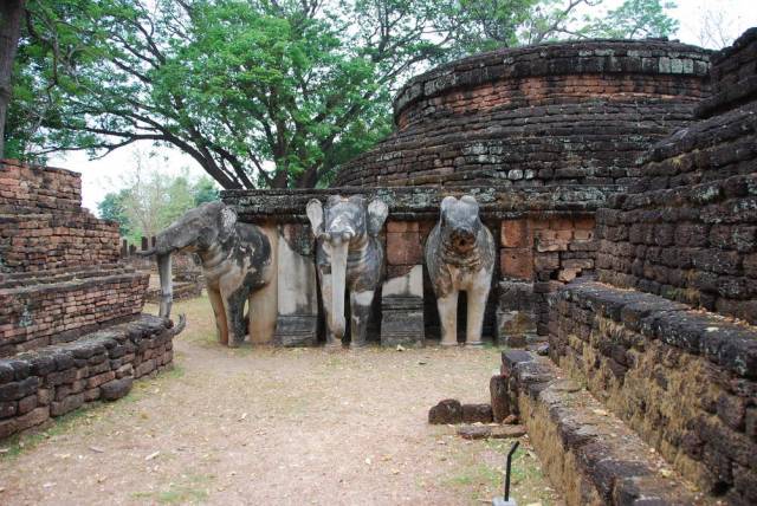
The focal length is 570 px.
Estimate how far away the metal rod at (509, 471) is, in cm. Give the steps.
Edges: (515, 441), (504, 501)
Actual size ≈ 30.2 cm
Size in pixels = sqrt((515 - 504)^2 + (501 - 441)^2) = 61 px
Depth = focal length * actual size / size in pixels = 570 * 30.2 / 61 = 282.2 cm
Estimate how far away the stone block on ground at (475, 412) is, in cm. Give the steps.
Edges: (461, 413), (492, 413)
Actual size ≈ 26.2 cm
Size in pixels = 492 - 461 = 31 px
Depth = focal length * actual size / size in pixels = 570 * 26.2 / 31 = 481.7 cm
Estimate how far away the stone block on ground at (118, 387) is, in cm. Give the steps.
Edges: (99, 395), (133, 383)
Actual size ≈ 33.1 cm
Size in pixels = sqrt((133 - 99)^2 + (395 - 383)^2) = 36 px
Depth = focal length * actual size / size in pixels = 570 * 33.1 / 36 = 524.1 cm
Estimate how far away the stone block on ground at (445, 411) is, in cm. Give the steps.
Edges: (427, 413), (462, 413)
Actual size ≈ 28.5 cm
Size in pixels = 462 - 427 = 35 px
Depth = focal length * actual size / size in pixels = 570 * 28.5 / 35 = 464.1 cm
